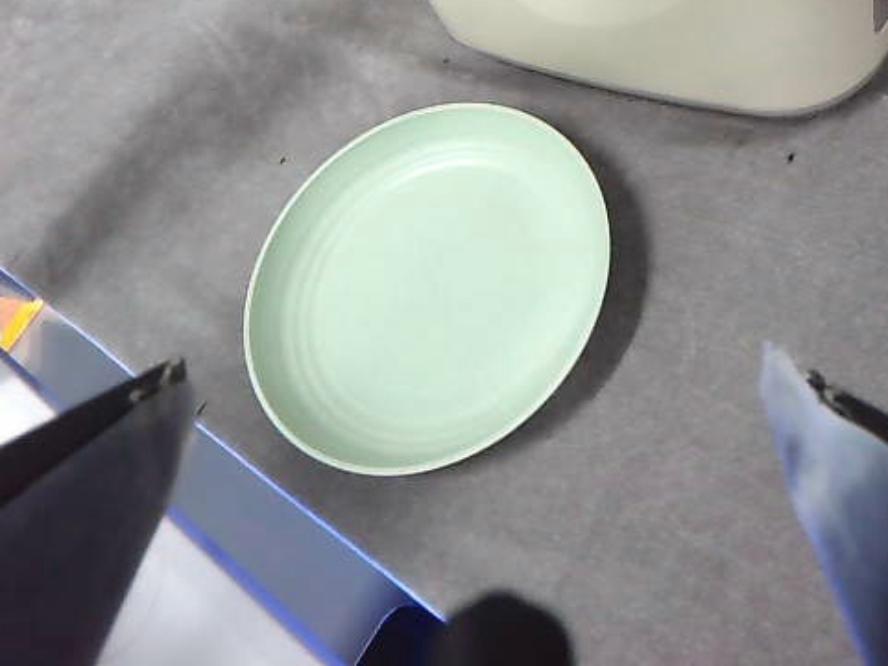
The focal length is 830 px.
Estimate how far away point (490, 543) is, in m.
0.35
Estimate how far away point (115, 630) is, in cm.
40.4
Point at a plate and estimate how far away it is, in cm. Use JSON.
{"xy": [279, 244], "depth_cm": 45.4}
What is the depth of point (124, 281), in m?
0.51
